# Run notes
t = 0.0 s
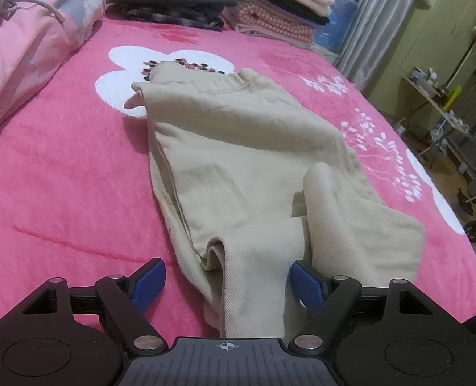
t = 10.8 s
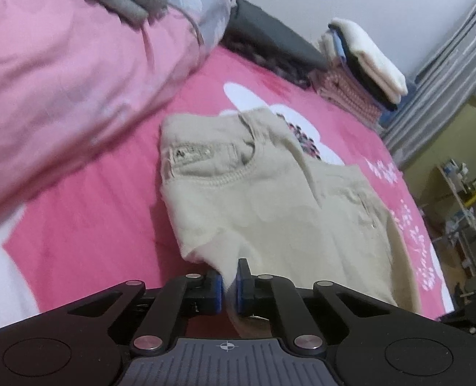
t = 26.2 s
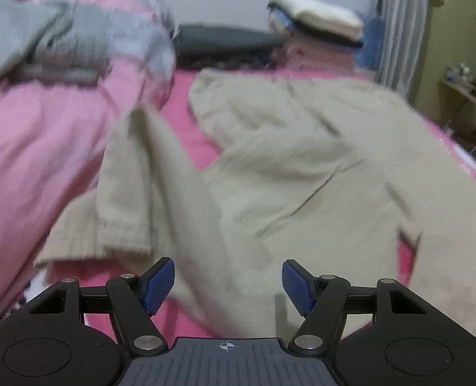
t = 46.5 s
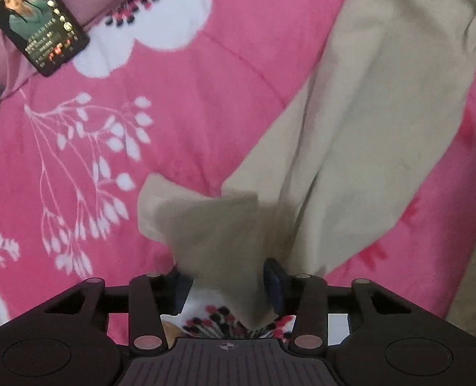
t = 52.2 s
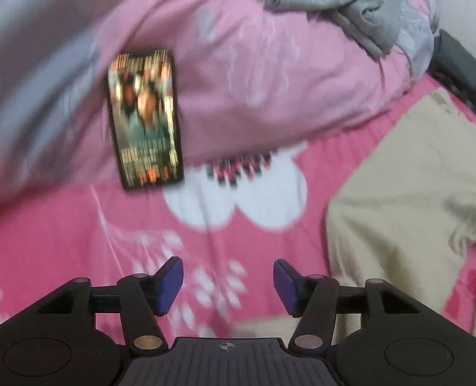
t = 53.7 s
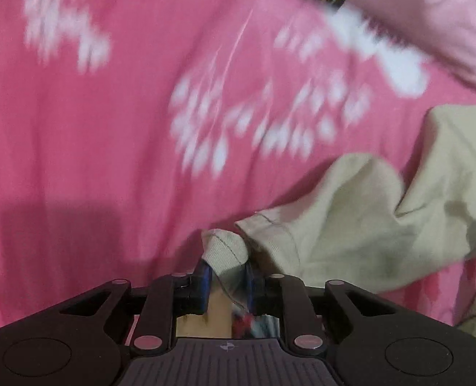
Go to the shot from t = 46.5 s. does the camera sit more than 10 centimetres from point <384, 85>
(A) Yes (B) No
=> A
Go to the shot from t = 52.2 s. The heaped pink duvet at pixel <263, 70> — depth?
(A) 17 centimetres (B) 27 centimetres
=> B
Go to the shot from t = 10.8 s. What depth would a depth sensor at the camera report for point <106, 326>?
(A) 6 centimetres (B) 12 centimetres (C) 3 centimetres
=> A
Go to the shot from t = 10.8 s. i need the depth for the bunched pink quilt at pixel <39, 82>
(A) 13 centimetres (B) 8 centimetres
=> A
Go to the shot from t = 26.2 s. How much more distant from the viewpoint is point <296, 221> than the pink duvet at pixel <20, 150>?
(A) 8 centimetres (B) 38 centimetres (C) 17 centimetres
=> A
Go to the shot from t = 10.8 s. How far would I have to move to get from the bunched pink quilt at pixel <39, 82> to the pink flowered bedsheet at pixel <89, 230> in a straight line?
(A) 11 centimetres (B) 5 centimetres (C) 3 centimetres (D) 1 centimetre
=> A
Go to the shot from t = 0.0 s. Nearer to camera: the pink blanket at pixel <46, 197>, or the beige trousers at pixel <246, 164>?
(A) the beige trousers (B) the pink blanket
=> B
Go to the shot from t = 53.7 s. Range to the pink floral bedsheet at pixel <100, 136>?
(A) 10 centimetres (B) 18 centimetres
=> B
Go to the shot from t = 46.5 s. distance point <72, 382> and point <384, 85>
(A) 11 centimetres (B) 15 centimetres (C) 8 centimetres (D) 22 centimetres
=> D
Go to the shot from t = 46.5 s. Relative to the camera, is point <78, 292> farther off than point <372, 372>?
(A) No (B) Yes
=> B
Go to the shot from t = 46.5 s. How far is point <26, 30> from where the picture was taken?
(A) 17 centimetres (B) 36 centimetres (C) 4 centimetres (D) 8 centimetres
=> A
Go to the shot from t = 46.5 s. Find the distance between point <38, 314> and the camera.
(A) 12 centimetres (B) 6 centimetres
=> B
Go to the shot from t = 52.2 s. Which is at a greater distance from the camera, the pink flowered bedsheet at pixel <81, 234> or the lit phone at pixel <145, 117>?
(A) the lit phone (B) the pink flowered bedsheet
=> B
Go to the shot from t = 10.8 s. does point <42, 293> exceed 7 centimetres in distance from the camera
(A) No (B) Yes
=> B
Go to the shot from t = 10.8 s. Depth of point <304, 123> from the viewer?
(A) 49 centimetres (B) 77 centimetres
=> A
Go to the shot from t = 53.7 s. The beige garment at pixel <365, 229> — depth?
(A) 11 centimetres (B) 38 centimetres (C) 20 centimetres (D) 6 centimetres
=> C
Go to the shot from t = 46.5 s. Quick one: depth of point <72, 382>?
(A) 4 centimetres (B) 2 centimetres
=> A
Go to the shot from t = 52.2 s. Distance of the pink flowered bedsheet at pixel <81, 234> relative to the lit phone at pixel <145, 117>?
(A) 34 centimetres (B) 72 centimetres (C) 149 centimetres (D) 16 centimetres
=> D
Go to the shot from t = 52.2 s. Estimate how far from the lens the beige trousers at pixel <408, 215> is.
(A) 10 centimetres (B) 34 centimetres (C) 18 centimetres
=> B
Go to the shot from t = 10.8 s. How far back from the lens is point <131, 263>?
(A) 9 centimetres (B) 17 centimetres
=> B
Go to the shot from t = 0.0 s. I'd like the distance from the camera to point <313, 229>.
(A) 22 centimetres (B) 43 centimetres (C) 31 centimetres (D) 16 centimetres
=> D
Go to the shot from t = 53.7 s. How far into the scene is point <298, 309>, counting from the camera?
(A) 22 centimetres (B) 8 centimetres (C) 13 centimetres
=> B
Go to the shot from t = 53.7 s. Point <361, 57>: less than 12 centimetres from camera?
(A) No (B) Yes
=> A
